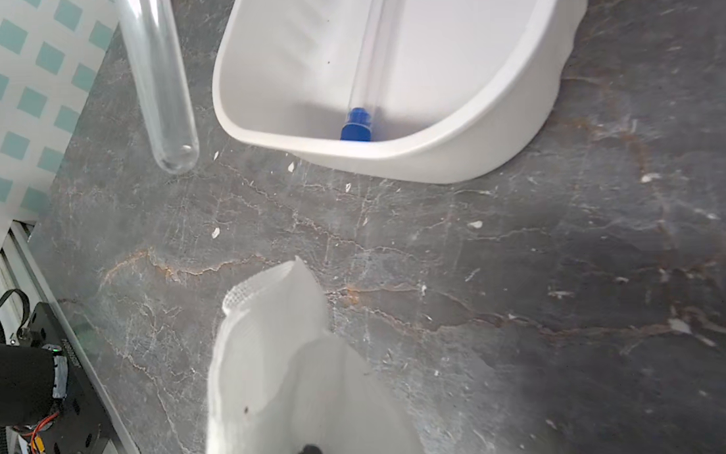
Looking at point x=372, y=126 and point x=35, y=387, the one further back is point x=35, y=387.
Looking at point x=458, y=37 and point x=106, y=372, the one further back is point x=106, y=372.
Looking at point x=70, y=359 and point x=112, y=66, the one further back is point x=112, y=66.
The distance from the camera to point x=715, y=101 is 19 cm.
